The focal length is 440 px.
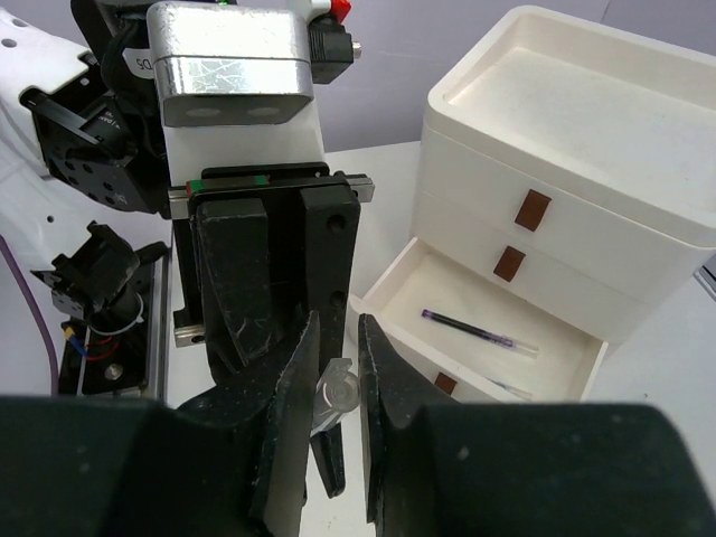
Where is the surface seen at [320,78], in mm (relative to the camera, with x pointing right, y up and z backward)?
(-12, 65, -144)

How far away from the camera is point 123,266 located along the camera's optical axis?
1.518 feet

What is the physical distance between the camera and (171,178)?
0.513ft

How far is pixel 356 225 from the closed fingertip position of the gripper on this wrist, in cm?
4.0

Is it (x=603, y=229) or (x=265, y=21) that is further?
(x=603, y=229)

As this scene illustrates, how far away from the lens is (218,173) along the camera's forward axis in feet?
0.520

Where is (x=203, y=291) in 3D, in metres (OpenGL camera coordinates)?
(-0.061, -0.006, -0.172)

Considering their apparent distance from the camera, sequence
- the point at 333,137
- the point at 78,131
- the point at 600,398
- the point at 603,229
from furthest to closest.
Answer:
1. the point at 333,137
2. the point at 600,398
3. the point at 603,229
4. the point at 78,131

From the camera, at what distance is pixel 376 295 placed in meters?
0.508

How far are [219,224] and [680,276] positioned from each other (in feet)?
1.244

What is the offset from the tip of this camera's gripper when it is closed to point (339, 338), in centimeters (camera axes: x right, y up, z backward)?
(-0.1, -0.9, -3.1)

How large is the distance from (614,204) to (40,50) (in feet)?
1.332

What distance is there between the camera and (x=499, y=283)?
489 mm

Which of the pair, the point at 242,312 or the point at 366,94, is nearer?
the point at 242,312

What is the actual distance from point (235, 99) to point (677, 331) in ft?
2.030

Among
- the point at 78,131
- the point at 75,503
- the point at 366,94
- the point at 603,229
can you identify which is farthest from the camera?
the point at 366,94

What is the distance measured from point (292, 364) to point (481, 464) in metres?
0.071

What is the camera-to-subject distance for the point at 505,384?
0.498 metres

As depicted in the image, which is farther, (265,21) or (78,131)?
(78,131)

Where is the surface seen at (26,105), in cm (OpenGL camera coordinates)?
(-17.9, 9.1, -23.3)

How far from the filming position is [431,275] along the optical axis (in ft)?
1.929

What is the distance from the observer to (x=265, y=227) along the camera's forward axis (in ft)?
0.499

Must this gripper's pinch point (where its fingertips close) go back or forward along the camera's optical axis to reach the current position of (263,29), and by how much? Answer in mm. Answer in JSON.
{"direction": "back", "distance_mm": 33}

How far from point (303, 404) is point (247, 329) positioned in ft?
0.200

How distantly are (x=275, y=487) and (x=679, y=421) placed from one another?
0.559 metres

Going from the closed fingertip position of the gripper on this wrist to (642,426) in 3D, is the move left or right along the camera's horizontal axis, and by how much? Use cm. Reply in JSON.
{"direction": "right", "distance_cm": 2.8}

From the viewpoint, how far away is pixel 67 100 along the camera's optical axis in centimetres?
24.1
